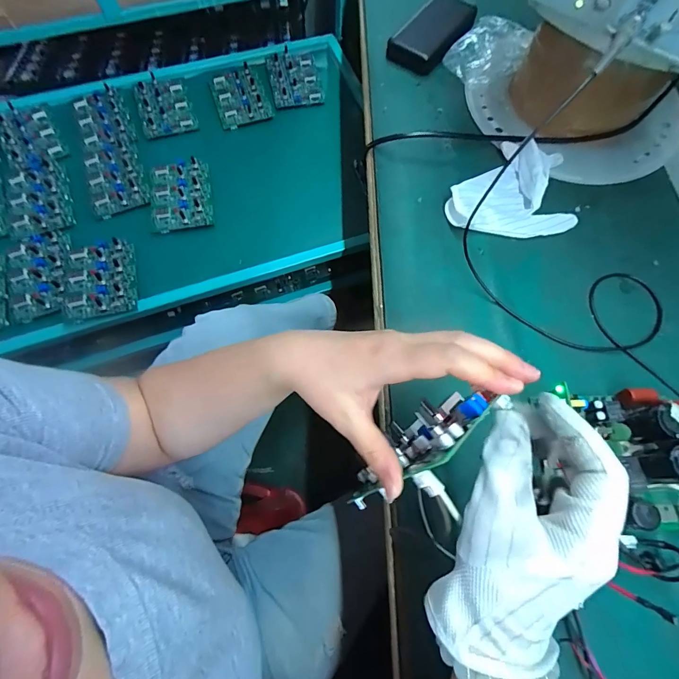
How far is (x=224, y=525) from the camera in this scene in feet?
1.620

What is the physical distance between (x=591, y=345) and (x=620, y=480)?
257 mm

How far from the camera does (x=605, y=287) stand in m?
0.427

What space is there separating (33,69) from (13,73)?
48 mm

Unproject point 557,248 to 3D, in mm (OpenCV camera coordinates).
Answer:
(257, -107, 441)

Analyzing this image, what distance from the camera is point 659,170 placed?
492 millimetres

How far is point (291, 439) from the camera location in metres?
1.096

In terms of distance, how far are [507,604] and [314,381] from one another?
16.2 cm

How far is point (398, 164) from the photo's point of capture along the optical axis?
487mm

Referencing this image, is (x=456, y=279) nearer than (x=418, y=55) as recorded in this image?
Yes

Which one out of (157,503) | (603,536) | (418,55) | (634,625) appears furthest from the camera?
(418,55)

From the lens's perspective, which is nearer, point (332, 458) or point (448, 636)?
point (448, 636)

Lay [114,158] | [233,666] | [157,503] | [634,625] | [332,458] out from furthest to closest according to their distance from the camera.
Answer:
1. [332,458]
2. [114,158]
3. [634,625]
4. [157,503]
5. [233,666]

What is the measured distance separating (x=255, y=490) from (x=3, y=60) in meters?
1.364

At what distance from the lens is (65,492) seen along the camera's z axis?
23.2 cm

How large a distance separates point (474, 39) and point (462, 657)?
69.8cm

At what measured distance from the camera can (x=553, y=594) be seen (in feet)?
0.606

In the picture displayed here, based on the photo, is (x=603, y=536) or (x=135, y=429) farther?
(x=135, y=429)

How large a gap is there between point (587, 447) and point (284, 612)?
0.428 meters

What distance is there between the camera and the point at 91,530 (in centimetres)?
23.0

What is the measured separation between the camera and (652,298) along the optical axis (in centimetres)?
42.3

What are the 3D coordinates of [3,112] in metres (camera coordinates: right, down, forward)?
(-0.646, -0.436, 0.719)

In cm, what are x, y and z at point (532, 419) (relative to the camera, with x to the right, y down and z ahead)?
(11.9, 4.9, 23.0)
